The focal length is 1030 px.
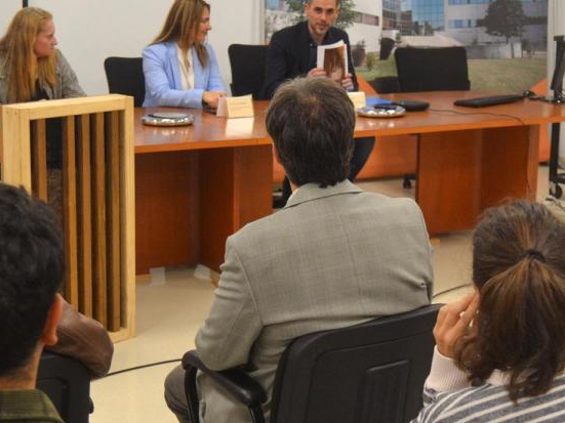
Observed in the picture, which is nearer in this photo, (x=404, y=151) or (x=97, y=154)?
(x=97, y=154)

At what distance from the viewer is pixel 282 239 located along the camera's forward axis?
2.02 m

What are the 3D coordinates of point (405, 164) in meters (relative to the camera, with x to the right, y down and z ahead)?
(0.81, -0.31, 6.81)

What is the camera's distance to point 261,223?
2.03 m

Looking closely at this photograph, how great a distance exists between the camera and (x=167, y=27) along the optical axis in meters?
5.12

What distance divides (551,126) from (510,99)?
1.83m

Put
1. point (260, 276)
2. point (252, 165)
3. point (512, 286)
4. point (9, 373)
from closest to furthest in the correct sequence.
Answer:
point (9, 373) → point (512, 286) → point (260, 276) → point (252, 165)

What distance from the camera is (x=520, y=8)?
7244 millimetres

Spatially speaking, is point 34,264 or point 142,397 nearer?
point 34,264

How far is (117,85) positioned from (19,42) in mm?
728

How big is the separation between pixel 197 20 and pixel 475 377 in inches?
150

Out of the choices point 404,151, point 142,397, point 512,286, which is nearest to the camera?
point 512,286

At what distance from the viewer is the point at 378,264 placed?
6.81 ft

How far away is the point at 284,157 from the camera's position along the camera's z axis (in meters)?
2.23

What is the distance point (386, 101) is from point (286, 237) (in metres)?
3.16

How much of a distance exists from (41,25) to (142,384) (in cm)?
187

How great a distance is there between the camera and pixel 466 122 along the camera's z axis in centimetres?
470

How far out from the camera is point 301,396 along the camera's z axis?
198cm

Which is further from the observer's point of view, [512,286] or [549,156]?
[549,156]

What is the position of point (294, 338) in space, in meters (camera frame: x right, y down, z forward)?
(0.02, 0.25, 2.02)

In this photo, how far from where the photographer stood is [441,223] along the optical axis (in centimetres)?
536

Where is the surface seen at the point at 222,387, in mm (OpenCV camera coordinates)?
(-127, 370, 2163)

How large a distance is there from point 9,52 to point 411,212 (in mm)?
2910
